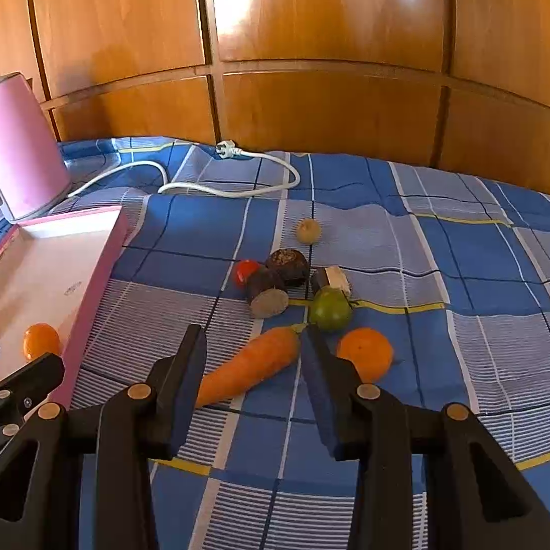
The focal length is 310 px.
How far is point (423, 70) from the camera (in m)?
0.375
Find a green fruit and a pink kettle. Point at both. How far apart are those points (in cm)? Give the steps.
Green fruit: at (330, 310), depth ≈ 22.9 cm
Pink kettle: at (21, 161), depth ≈ 36.1 cm
Difference across the image ≈ 45.3 cm
Depth difference = 36.1 - 22.9 = 13.2 cm
Distance = √(difference across the image² + depth difference²) = √(45.3² + 13.2²) = 47.2 cm
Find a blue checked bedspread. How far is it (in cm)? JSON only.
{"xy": [503, 312], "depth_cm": 22.5}
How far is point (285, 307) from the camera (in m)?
0.263
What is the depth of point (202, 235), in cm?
34.8
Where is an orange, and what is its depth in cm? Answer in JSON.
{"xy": [364, 347], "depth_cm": 19.1}
